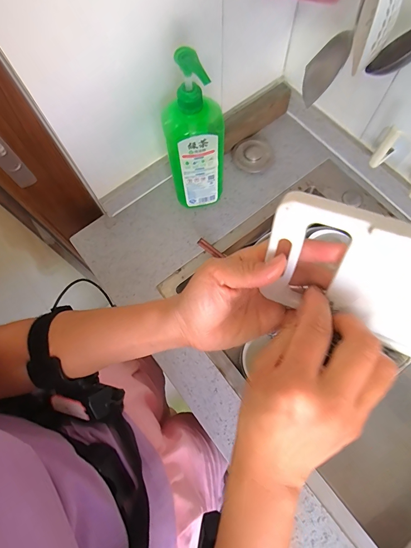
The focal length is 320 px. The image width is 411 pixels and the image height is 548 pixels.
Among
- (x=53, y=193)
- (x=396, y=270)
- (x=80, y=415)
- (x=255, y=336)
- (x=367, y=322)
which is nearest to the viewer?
(x=396, y=270)

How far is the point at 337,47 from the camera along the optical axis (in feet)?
1.49

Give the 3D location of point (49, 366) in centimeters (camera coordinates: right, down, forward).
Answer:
(-14.7, 8.7, 30.0)

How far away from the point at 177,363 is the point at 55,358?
0.26 metres

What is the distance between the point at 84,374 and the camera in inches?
12.67

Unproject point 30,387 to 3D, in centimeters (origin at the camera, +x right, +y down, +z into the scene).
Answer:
(-18.0, 11.7, 32.7)

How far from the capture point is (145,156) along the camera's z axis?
23.21 inches

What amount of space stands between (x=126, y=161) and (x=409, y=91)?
18.77 inches

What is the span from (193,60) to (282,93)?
1.098ft

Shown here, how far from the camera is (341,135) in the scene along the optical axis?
628 millimetres

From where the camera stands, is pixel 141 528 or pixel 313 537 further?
pixel 313 537

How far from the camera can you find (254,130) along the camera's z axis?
0.67m

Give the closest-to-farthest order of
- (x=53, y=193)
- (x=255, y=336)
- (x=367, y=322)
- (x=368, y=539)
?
(x=367, y=322) → (x=255, y=336) → (x=368, y=539) → (x=53, y=193)

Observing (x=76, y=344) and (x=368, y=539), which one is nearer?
(x=76, y=344)

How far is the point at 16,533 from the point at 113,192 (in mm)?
513

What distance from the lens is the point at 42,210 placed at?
0.59 m

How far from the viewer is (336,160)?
2.166 feet

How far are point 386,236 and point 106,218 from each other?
0.54 m

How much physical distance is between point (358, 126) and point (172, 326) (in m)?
0.55

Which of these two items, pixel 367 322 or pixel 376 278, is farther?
pixel 367 322

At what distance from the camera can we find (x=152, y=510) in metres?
0.33

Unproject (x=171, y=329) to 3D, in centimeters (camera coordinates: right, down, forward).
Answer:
(-3.0, 4.9, 28.3)

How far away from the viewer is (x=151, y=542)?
1.057 ft
